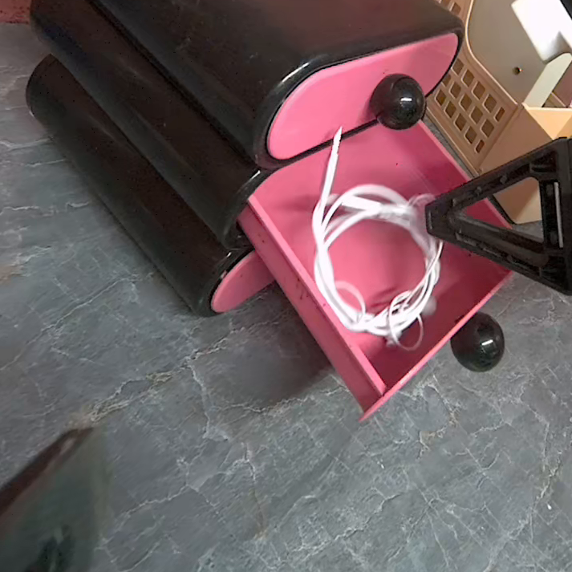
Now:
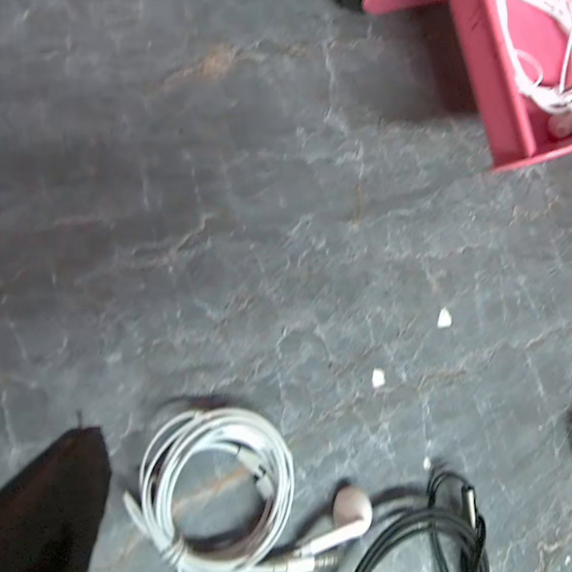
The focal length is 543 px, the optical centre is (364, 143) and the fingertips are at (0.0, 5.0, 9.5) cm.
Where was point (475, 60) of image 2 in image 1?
[312, 325]
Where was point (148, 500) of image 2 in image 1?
out of view
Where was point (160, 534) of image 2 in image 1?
out of view
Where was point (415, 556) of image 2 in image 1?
out of view
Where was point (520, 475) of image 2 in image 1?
out of view
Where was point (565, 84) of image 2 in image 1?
[400, 298]
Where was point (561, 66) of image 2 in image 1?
[396, 282]
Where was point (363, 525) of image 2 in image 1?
out of view
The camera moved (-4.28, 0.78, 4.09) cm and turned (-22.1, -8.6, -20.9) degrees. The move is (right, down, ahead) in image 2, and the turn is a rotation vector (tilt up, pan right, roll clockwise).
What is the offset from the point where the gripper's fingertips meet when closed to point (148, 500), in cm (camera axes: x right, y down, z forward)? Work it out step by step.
Same point in image 1: out of view, so can't triangulate
Depth ≈ 19.5 cm
Right of the camera ≈ -7.8 cm
Down from the camera ≈ 12.0 cm
Offset = (right, down, depth) − fingertips = (-7.8, 12.0, 19.5) − (0.0, 5.0, 9.5) = (-7.8, 7.0, 10.0) cm
Between the fingers? no
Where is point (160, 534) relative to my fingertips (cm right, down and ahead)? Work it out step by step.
Same point in image 1: out of view, so can't triangulate
Depth ≈ 19.2 cm
Right of the camera ≈ -7.2 cm
Down from the camera ≈ 13.0 cm
Offset = (right, down, depth) − fingertips = (-7.2, 13.0, 19.2) − (0.0, 5.0, 9.5) = (-7.2, 8.0, 9.7) cm
Between the fingers? no
